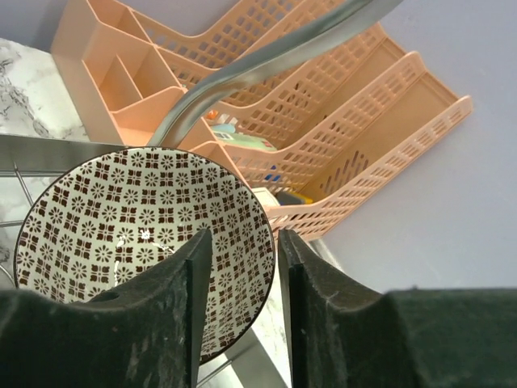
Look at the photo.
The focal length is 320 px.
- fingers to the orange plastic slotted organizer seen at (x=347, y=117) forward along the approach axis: 25.6 centimeters.
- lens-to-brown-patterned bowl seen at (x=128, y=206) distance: 18.7 centimeters.
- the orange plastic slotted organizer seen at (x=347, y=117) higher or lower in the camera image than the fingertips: Higher.
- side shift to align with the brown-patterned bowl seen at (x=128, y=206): 7.0 centimeters to the left.
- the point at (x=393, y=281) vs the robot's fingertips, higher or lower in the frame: Lower.
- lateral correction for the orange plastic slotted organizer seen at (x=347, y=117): Right.
